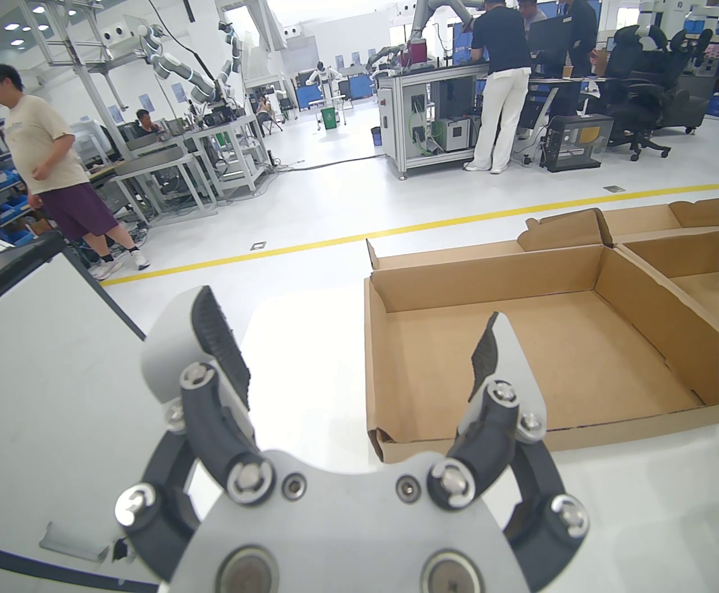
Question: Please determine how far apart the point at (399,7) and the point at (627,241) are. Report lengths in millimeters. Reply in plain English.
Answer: Taking depth into account, the point at (399,7) and the point at (627,241) are 5753 mm apart.

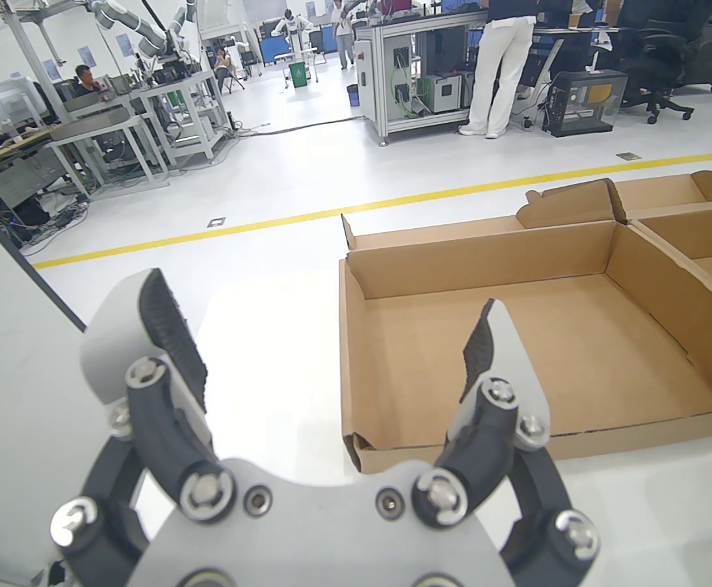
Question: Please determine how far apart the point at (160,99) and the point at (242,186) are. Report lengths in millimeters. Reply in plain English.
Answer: Taking depth into account, the point at (160,99) and the point at (242,186) are 1656 mm apart.

